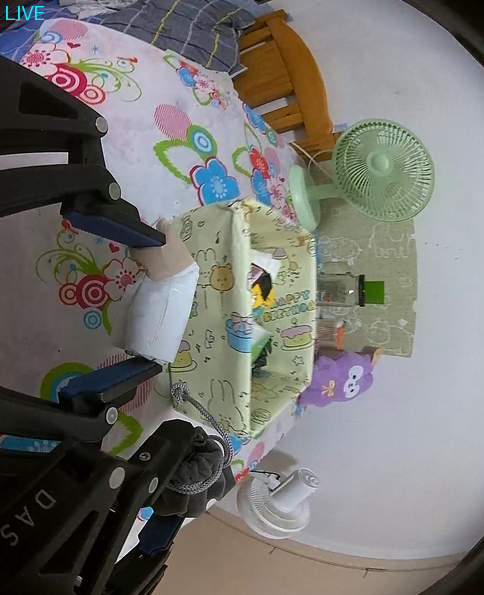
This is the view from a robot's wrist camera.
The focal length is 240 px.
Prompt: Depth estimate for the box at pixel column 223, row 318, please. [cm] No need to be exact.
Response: roughly 17 cm

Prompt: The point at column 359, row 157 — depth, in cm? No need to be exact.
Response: roughly 35 cm

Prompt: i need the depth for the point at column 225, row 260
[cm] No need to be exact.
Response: roughly 16 cm

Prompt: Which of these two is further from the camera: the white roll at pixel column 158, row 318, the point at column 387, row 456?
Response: the point at column 387, row 456

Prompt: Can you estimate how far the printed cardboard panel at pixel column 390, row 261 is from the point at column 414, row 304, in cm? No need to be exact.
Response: roughly 13 cm

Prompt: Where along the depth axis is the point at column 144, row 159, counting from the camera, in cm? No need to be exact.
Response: roughly 19 cm

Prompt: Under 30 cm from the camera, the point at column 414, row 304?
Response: nope

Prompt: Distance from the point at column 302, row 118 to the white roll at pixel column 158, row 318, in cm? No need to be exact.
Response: roughly 76 cm

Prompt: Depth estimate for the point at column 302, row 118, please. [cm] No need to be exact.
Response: roughly 56 cm

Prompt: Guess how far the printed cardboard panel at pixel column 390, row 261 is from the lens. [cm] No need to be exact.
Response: roughly 53 cm

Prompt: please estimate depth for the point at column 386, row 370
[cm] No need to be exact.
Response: roughly 55 cm

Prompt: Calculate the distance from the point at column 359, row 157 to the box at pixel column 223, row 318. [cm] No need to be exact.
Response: roughly 40 cm

